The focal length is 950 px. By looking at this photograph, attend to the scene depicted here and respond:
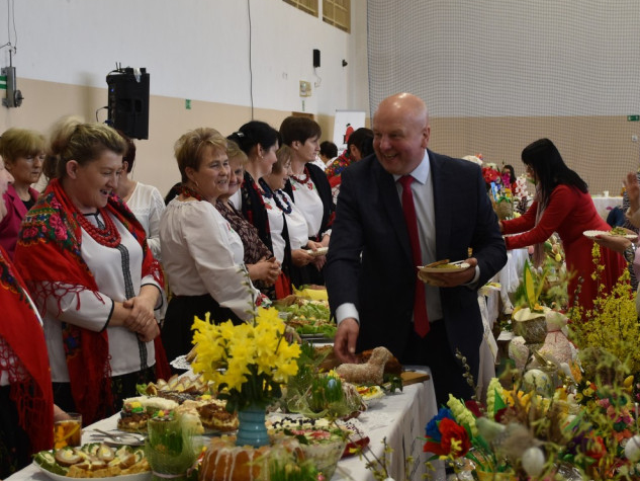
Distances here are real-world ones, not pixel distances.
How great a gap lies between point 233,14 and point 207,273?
276 inches

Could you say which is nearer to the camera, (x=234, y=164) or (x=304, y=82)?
(x=234, y=164)

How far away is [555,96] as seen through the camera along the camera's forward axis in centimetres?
374

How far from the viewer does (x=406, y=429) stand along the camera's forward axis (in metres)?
2.73

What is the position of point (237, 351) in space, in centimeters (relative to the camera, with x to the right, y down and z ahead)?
(-18, 24, 204)

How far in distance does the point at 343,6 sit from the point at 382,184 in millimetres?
12647

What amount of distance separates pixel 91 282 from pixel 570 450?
6.67 ft

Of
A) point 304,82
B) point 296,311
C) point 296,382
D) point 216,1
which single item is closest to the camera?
point 296,382

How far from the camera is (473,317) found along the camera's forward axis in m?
3.29

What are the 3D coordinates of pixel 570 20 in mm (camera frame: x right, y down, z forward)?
(942, -824, 3529)

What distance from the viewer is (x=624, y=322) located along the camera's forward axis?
2.78 m

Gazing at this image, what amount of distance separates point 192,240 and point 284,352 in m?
1.77

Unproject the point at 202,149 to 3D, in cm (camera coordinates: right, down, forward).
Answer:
(-48, -37, 388)

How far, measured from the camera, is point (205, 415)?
244 cm

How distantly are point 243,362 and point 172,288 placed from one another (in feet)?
6.36

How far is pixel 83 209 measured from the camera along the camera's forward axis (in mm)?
3171

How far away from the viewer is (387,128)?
323 cm

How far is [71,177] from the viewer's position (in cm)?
312

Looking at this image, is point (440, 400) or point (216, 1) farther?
point (216, 1)

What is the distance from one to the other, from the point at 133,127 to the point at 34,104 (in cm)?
107

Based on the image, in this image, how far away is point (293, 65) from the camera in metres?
12.5

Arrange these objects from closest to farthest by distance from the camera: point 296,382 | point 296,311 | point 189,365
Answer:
point 296,382
point 189,365
point 296,311

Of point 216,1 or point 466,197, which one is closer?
point 466,197
